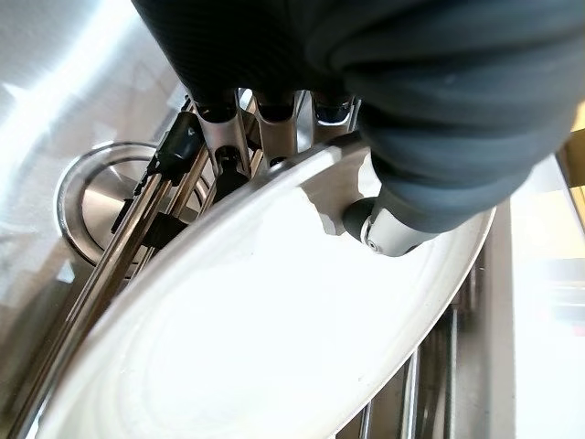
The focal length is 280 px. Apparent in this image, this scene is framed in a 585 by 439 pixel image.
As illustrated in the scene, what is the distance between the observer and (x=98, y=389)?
0.109 metres

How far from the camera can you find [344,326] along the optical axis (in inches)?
7.55

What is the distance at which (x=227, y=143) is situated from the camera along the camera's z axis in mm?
121

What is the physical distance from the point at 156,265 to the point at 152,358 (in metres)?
0.074

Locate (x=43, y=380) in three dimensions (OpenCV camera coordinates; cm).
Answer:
(-10.8, 6.1, 12.0)

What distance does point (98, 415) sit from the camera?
0.115 m

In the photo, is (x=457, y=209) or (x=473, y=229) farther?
(x=473, y=229)

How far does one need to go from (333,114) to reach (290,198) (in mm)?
39

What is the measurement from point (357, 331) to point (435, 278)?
0.065 m

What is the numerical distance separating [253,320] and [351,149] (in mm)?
106

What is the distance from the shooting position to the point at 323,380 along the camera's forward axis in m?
0.210

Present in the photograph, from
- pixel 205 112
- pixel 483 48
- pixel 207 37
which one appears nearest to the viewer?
pixel 483 48

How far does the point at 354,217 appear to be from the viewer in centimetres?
12.6

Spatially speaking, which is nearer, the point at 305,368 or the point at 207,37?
the point at 207,37

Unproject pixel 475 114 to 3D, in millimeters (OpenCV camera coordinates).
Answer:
(30, -20, 48)

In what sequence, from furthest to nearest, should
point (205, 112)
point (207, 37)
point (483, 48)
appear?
point (205, 112), point (207, 37), point (483, 48)

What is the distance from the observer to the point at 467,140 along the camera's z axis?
54 mm

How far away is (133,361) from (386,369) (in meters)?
0.181

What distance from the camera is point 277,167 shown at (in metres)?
0.082

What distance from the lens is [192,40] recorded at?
0.069 metres

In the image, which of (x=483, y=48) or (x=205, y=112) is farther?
(x=205, y=112)

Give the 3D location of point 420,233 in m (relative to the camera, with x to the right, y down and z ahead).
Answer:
(0.037, -0.001, 0.087)
